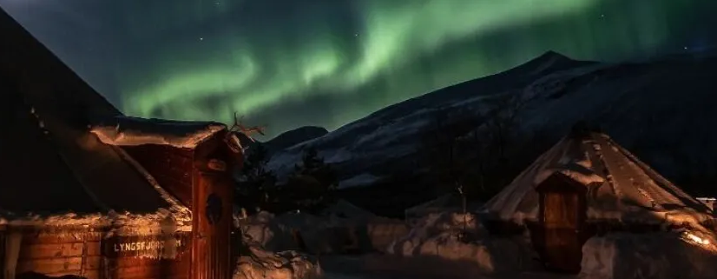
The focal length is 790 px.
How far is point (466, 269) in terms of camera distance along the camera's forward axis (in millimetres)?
23229

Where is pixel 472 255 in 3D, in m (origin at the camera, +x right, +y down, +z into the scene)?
(3.42, 3.47, 23.46)

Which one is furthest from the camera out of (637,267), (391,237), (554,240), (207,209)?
(391,237)

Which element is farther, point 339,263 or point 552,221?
point 339,263

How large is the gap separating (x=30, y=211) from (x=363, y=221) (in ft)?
92.9

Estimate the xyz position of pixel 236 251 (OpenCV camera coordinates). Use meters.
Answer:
(-2.38, 2.20, 15.96)

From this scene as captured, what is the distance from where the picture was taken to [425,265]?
24672 millimetres

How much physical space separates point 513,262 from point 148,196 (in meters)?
13.6

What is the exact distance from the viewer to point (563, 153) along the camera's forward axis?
26365 mm

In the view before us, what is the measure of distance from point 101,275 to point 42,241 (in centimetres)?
99

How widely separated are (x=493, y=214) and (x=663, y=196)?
543cm

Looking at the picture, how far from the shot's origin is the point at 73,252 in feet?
38.1

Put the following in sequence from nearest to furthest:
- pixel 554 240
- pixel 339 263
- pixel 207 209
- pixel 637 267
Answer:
pixel 207 209, pixel 637 267, pixel 554 240, pixel 339 263

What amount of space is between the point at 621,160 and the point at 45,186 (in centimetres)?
1902

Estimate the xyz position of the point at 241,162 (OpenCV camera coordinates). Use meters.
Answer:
(-1.94, 0.37, 13.55)

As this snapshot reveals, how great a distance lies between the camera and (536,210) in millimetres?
24380

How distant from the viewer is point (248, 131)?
1334 centimetres

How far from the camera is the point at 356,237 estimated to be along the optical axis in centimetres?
3691

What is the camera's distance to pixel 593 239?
65.1ft

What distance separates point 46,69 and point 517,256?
574 inches

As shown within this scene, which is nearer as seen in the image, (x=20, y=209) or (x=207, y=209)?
(x=20, y=209)

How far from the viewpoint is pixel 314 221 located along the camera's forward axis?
1430 inches

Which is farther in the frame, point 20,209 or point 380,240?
point 380,240
